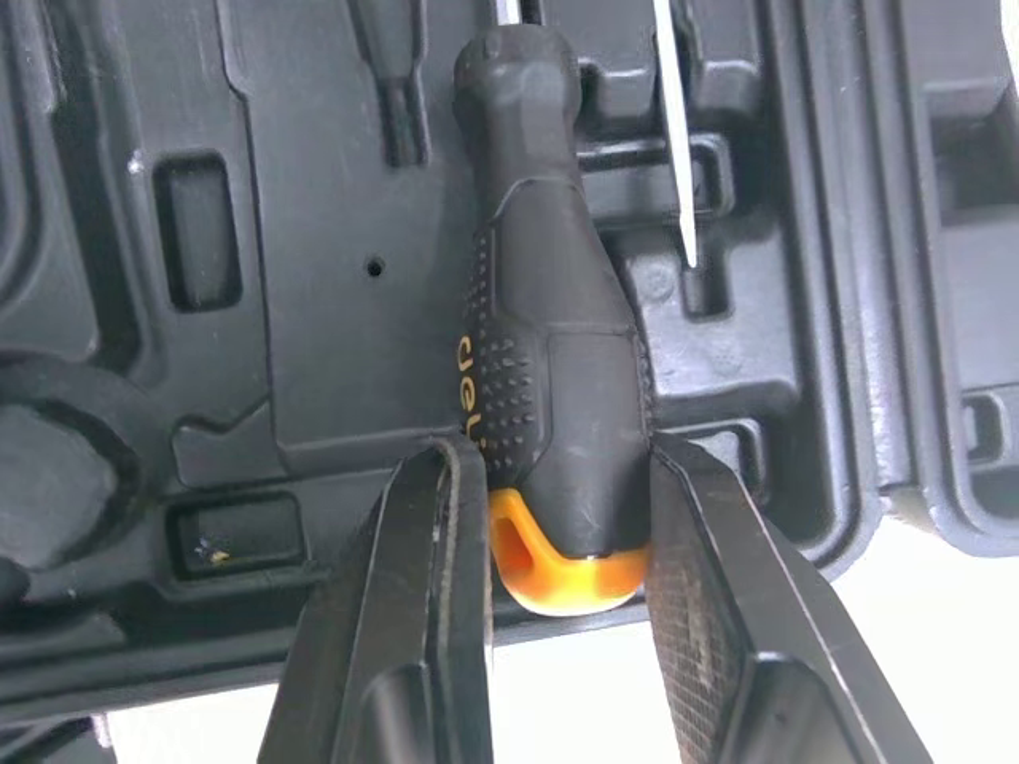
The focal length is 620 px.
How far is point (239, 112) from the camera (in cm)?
12.1
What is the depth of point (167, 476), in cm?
12.1
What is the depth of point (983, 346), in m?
0.119
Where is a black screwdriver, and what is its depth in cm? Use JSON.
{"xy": [550, 317], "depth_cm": 8.7}
